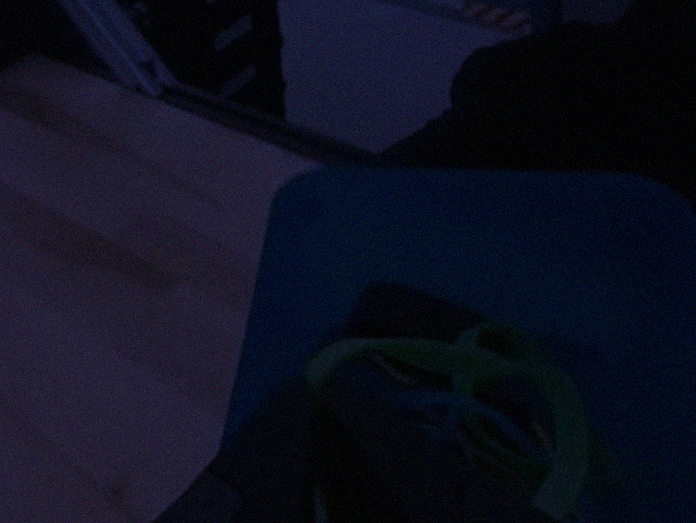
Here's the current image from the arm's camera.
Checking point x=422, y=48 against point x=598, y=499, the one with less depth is point x=598, y=499.
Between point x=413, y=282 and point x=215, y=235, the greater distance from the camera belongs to point x=215, y=235.
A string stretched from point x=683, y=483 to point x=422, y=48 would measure 1952 mm.
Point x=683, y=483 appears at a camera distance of 212 mm.
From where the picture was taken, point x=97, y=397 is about 260 mm away.
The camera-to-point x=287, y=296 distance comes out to 241 mm.
